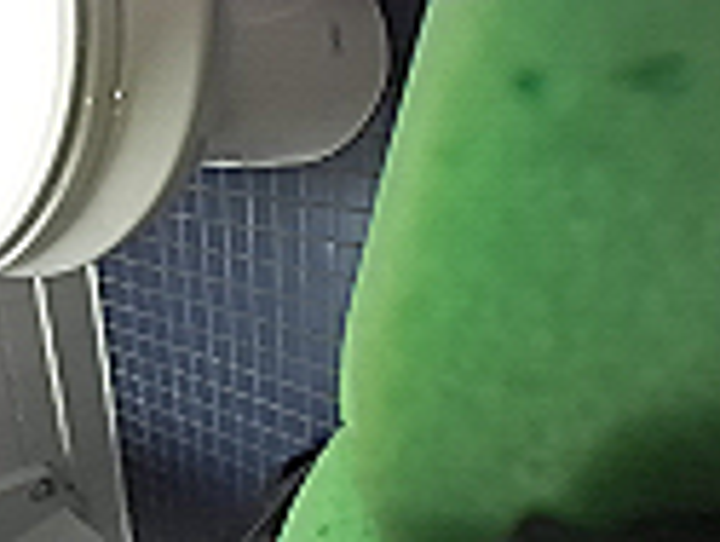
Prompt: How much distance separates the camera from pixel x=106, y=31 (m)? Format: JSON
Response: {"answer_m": 0.257}

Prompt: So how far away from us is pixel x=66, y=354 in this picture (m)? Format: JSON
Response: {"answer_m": 1.059}

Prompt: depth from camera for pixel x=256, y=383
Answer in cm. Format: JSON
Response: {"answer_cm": 90.4}

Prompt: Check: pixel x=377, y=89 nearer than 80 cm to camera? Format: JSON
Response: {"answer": true}

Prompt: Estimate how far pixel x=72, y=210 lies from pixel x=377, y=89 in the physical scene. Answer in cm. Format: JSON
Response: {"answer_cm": 38.7}

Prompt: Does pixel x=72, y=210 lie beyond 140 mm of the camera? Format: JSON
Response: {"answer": true}

